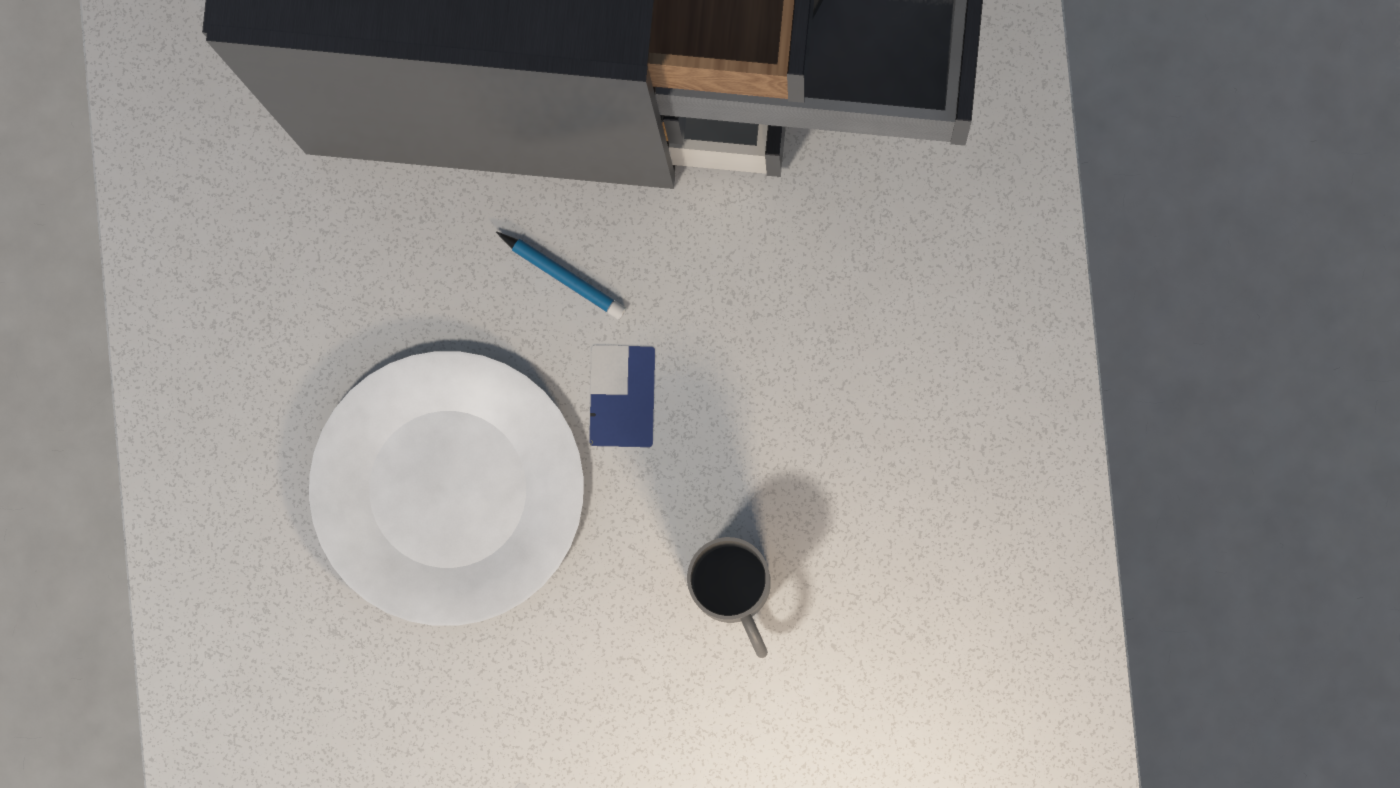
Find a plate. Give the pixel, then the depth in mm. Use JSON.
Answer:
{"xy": [446, 488], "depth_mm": 3864}

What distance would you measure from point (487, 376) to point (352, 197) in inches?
7.67

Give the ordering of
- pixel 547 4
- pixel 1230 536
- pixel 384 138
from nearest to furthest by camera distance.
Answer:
1. pixel 547 4
2. pixel 384 138
3. pixel 1230 536

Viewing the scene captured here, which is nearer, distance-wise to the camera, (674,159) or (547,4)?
(547,4)

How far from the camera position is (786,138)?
3883 mm

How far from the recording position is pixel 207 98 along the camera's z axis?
12.790 ft

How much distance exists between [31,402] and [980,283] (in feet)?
3.690

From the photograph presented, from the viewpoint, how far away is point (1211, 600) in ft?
14.721

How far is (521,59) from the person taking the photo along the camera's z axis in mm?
3247

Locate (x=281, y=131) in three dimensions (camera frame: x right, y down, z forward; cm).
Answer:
(-35.8, -22.5, 389.5)

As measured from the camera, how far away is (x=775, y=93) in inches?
132.92

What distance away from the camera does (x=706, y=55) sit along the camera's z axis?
3.400 m

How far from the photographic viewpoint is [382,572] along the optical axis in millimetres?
3852

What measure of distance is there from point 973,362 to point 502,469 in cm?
41.0

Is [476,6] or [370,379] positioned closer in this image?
[476,6]

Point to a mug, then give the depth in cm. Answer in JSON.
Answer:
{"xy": [731, 584], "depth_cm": 385.2}

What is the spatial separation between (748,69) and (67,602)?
1466 millimetres

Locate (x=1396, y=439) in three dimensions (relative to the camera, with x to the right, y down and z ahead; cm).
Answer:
(68.8, 4.5, 449.4)

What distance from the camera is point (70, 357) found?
453.4 centimetres
